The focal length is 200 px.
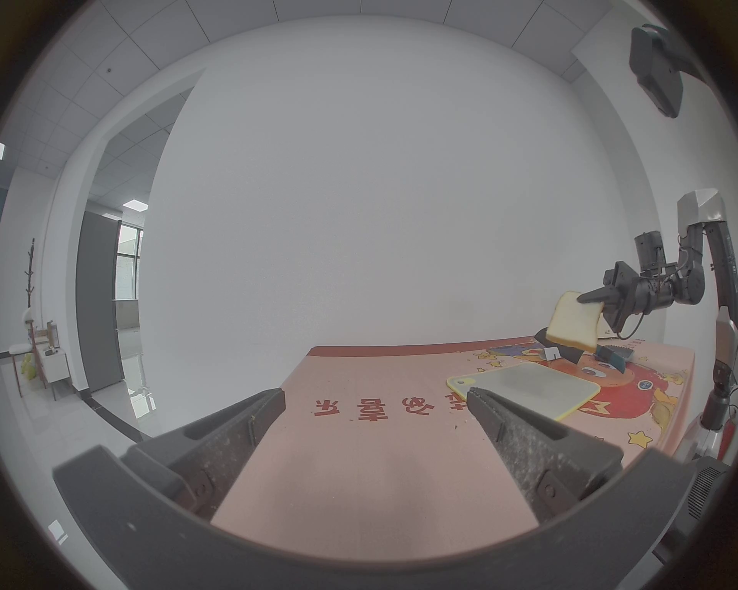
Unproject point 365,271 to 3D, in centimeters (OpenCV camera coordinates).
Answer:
(-1.0, -7.3, 63.0)

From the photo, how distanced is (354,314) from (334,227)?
288mm

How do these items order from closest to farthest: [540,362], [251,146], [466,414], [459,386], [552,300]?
[466,414] < [459,386] < [540,362] < [251,146] < [552,300]

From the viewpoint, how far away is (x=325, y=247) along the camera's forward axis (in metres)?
0.623

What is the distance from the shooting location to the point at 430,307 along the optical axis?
640mm

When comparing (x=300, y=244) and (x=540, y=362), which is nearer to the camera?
(x=540, y=362)

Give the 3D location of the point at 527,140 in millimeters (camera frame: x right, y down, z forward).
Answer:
(774, -752, 654)

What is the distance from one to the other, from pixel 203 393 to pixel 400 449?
83.7 centimetres

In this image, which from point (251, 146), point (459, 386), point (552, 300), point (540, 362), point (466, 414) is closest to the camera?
point (466, 414)

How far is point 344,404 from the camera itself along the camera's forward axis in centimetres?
28.5

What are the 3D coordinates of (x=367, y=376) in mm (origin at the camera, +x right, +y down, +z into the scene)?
(-3, 170, 398)

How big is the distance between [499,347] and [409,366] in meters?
0.336

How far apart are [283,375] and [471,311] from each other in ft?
2.234

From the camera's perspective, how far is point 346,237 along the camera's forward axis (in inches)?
24.67

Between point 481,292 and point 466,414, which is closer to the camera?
point 466,414

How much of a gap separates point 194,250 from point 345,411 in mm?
787

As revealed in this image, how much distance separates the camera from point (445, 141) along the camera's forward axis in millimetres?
640

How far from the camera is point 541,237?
66.1 centimetres

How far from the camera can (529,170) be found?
65.5cm

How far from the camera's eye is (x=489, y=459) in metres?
0.151

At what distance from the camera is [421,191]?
0.637 m

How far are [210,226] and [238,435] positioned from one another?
2.721ft

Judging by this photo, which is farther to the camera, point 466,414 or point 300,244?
point 300,244
